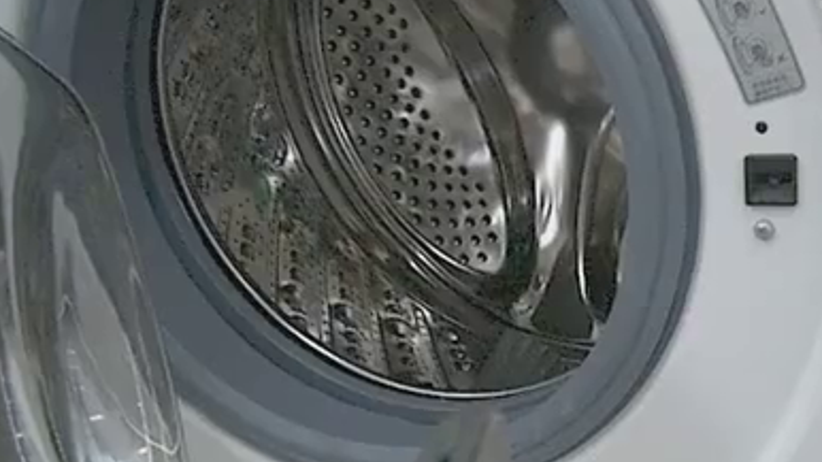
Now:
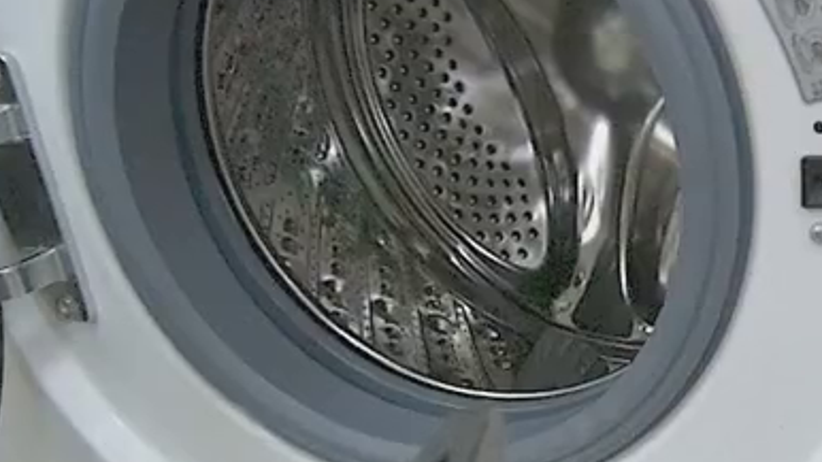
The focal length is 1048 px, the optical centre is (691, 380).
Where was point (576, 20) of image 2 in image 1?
[530, 26]
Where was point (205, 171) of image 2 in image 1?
[162, 176]
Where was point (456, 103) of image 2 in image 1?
[414, 109]
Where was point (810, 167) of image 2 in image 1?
[753, 166]
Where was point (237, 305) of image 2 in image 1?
[195, 308]
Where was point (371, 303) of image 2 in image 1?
[330, 307]
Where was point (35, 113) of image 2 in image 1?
out of view
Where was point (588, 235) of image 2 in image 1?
[547, 238]
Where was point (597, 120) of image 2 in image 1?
[553, 124]
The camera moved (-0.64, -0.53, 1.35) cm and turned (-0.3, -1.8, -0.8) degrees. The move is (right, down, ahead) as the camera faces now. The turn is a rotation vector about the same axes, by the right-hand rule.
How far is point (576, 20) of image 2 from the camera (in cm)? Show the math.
Same point in image 1: (530, 26)
Lens distortion: small
Corrected for the turn = (530, 26) rotated by (0.3, 1.8, 0.8) degrees = (568, 19)
Shift in x = 568 − 576 = -8 px, too small to triangulate
Depth ≈ 80.0 cm
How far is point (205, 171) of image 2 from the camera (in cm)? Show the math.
Same point in image 1: (162, 176)
Lens distortion: small
Corrected for the turn = (162, 176) rotated by (0.3, 1.8, 0.8) degrees = (205, 166)
Shift in y = 166 − 171 = -5 px, too small to triangulate
Depth ≈ 56.8 cm
